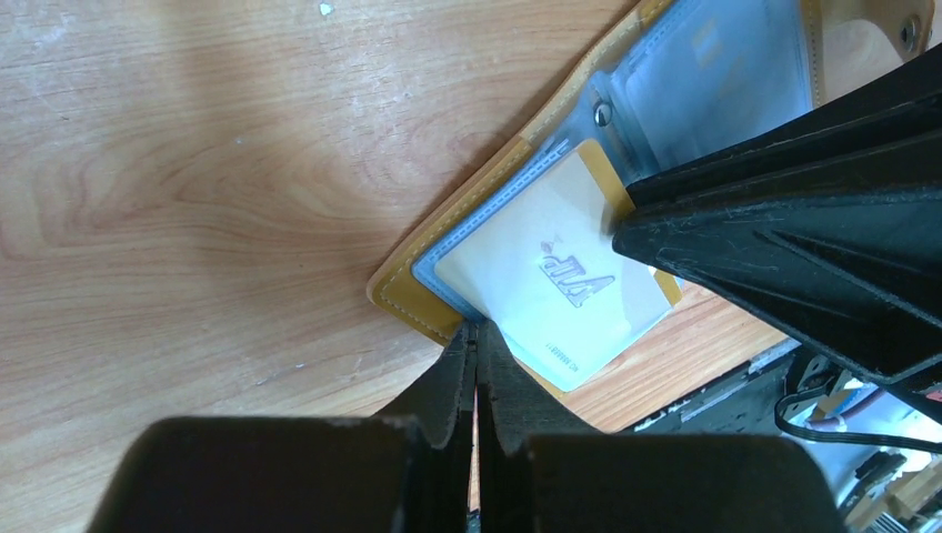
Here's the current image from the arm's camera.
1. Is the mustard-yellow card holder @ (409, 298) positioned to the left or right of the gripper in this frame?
left
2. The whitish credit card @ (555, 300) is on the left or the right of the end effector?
right
